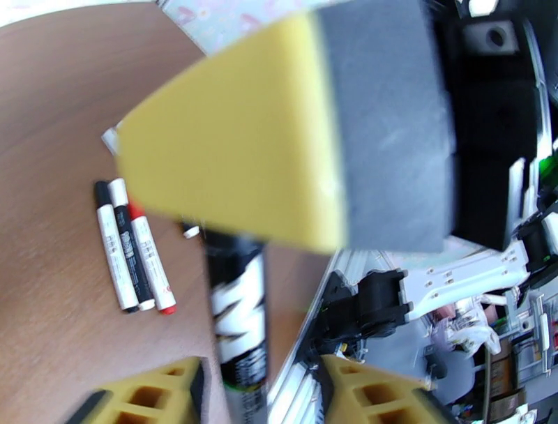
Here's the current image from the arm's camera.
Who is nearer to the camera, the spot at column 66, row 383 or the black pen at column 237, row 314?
The black pen at column 237, row 314
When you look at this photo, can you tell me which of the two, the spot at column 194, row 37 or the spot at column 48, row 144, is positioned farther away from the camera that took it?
The spot at column 194, row 37
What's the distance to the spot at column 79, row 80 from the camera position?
311 mm
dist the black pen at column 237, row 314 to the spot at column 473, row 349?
961 mm
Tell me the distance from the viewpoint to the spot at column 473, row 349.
659 mm
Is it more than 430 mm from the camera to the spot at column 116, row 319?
No
